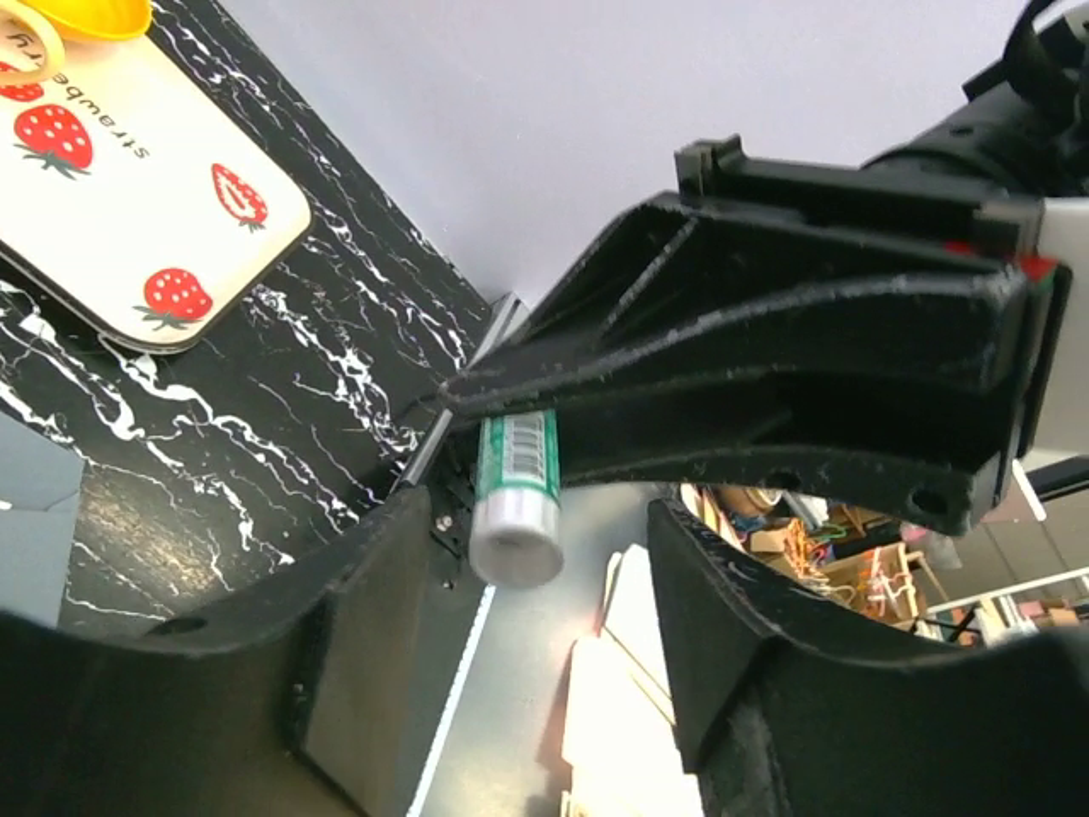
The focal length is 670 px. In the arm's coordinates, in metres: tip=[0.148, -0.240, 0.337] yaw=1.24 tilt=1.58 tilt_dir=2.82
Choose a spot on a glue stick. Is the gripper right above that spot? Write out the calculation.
Glue stick: at (516, 494)
Spot straight below the gripper: (538, 500)
Gap right in the image ~ -0.010 m
Gap up in the image ~ -0.005 m
Image right, in the arm's axes = (cos(yaw), sin(yaw)) = (cos(1.24), sin(1.24)) = (0.325, 0.946)
Image up, in the arm's axes = (-sin(yaw), cos(yaw)) = (-0.946, 0.325)
Move = gap right * image right + gap up * image up = -0.010 * (0.325, 0.946) + (-0.005) * (-0.946, 0.325) = (0.001, -0.011) m
New position = tip + move = (0.148, -0.240) + (0.001, -0.011) = (0.149, -0.251) m
Length of the move = sqrt(0.001**2 + (-0.011)**2) = 0.011 m
Lined up (within 0.02 m)? 0.011 < 0.02, so yes
